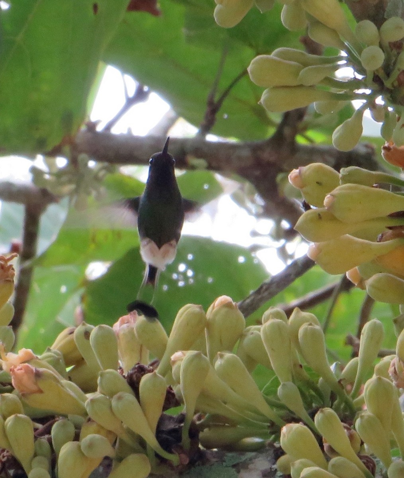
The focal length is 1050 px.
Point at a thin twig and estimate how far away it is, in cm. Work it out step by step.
Location: (23, 260)
Edges: (16, 334), (35, 204)
Span in the image = sqrt((35 - 16)**2 + (334 - 204)**2) = 131 px
True span ~ 10.8 cm
Depth = focal length * true span / span in the image = 1050 * 10.8 / 131 = 86.6 cm
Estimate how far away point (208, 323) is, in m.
0.483
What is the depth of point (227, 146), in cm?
72.5
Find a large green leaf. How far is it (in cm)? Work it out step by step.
Location: (177, 280)
Edges: (84, 299), (260, 263)
Span in the image = sqrt((260 - 84)**2 + (299 - 263)**2) = 180 px
True span ~ 14.2 cm
Depth = focal length * true span / span in the image = 1050 * 14.2 / 180 = 82.8 cm
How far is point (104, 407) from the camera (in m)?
0.442
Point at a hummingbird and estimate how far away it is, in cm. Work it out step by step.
Location: (159, 218)
Edges: (152, 301), (167, 138)
Span in the image = sqrt((167 - 152)**2 + (301 - 138)**2) = 164 px
True span ~ 12.4 cm
Depth = focal length * true span / span in the image = 1050 * 12.4 / 164 = 79.4 cm
